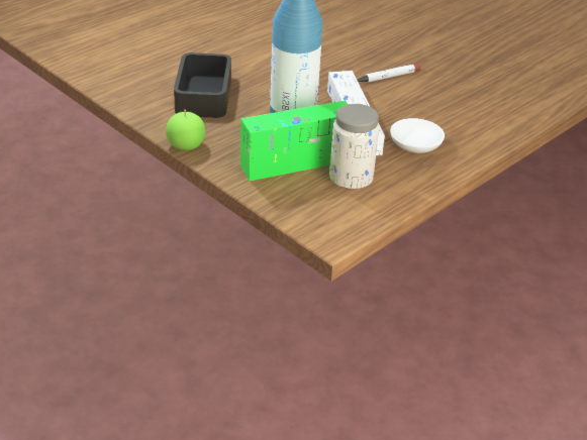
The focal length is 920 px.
The vector from the marker at column 390, row 73 to the tray at column 203, row 79 has a length of 1 foot.
From the look of it, the point at column 324, row 117 is 4 feet from the camera.
In camera coordinates, the marker at column 390, row 73 has a depth of 5 feet.
In this photo, of the tray at column 203, row 79 and the bottle at column 296, row 42, the one closer to the camera is the bottle.
Of the point at column 341, row 168 and the point at column 362, row 380, the camera is closer to the point at column 341, row 168.
The distance between the lens and the box at column 287, row 140 is 4 feet.
The camera sees the point at column 312, row 136 at a depth of 5 feet.
The point at column 253, row 89 has a depth from the camera of 5 feet.
